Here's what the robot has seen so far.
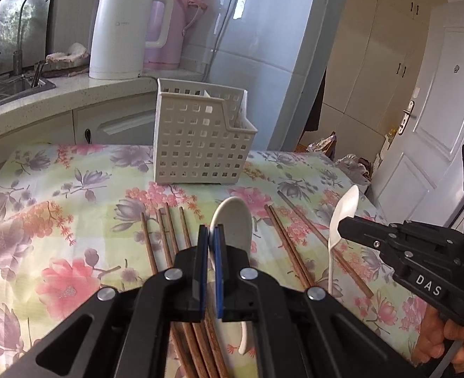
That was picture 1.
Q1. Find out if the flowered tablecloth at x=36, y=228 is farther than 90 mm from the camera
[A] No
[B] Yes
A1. [B]

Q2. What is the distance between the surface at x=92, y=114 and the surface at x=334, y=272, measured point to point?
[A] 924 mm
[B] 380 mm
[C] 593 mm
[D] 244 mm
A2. [C]

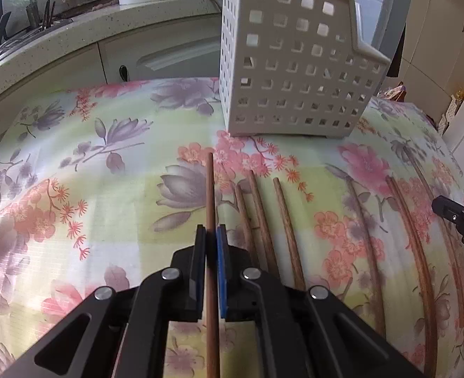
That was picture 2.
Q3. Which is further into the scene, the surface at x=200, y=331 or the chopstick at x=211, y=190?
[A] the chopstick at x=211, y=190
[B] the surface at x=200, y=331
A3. [A]

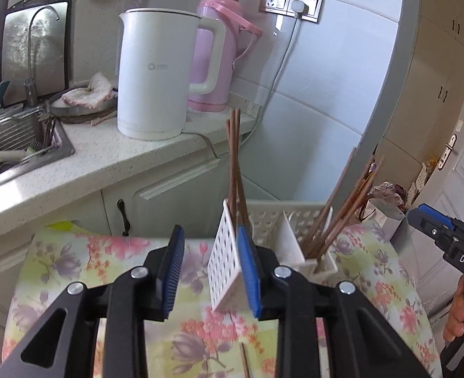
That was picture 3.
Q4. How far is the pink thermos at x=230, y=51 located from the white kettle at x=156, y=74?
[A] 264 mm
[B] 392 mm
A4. [A]

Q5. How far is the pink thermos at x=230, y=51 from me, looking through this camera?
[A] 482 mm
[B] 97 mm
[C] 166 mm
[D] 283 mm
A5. [A]

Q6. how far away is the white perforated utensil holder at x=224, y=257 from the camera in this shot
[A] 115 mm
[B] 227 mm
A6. [B]

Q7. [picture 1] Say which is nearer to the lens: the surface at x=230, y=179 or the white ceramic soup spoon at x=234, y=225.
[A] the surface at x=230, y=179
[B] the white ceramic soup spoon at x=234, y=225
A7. [B]

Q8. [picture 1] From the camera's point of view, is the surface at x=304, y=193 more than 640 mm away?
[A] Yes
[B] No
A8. [B]

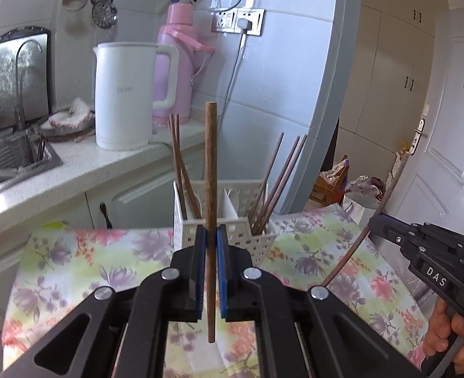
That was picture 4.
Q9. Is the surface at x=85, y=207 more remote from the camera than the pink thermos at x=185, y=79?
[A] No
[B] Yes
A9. [A]

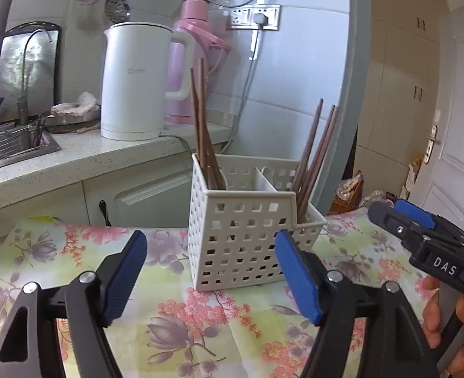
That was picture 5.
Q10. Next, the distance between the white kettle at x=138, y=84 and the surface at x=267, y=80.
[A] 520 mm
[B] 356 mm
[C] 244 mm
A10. [B]

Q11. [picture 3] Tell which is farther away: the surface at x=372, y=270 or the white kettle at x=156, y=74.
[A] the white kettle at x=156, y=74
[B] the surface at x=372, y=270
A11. [B]

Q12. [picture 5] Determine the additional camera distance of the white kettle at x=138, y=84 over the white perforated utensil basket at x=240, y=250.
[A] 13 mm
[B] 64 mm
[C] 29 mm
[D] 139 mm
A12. [D]

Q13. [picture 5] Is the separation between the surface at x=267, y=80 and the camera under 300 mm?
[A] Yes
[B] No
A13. [B]

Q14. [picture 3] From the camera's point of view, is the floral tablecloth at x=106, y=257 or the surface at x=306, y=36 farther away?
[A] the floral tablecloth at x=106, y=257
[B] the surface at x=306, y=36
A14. [B]

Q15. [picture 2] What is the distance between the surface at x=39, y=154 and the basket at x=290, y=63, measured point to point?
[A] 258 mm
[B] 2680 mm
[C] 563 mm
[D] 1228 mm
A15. [A]

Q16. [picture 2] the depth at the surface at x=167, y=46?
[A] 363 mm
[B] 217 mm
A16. [A]

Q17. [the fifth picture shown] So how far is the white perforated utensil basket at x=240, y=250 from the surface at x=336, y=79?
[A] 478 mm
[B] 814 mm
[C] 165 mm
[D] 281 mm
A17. [A]

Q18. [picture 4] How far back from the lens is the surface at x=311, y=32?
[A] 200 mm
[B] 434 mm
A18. [B]

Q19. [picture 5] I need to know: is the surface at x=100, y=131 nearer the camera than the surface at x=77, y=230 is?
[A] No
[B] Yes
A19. [A]

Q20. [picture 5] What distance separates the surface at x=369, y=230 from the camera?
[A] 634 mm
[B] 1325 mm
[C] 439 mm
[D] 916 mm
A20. [C]

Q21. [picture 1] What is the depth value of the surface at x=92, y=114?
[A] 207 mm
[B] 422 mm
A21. [B]

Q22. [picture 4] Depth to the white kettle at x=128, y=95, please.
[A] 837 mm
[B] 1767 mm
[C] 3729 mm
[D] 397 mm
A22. [D]

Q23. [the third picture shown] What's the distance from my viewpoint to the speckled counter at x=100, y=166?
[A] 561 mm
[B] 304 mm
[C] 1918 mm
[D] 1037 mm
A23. [B]

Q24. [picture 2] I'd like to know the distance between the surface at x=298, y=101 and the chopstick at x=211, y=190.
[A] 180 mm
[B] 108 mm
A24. [B]

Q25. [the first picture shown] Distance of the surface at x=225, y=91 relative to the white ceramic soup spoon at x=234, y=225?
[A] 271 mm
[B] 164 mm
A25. [A]

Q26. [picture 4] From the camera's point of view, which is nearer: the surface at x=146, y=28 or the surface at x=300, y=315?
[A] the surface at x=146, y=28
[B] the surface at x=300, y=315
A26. [B]

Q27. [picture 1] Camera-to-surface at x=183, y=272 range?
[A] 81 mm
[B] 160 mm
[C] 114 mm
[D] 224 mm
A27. [A]

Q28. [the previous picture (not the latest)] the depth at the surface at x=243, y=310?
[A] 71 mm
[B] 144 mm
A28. [A]

